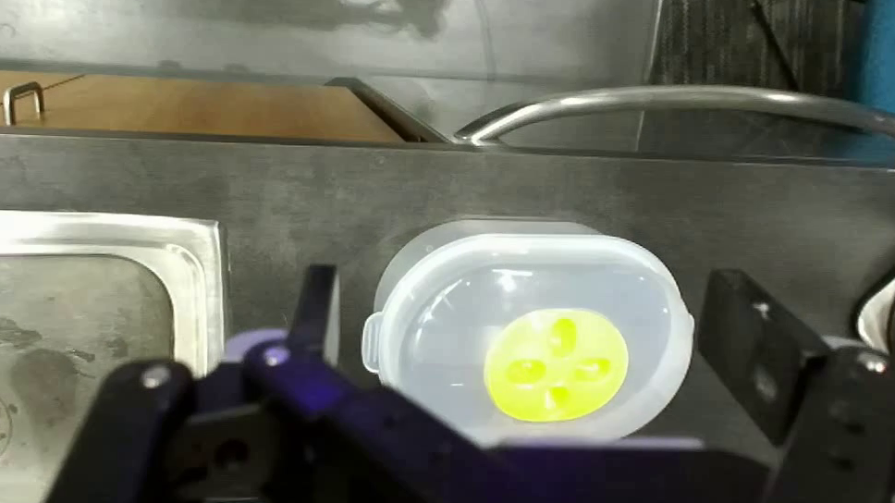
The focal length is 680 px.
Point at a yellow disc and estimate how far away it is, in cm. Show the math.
Position in the image: (557, 360)
Endpoints: (484, 365), (627, 365)
Span in pixels = 627 - 484 = 143 px
Real span ≈ 10.8 cm
Distance from the camera = focal length * real span / span in pixels = 680 * 10.8 / 143 = 51.4 cm
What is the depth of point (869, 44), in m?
1.216
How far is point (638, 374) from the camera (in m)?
0.553
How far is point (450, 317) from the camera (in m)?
0.496
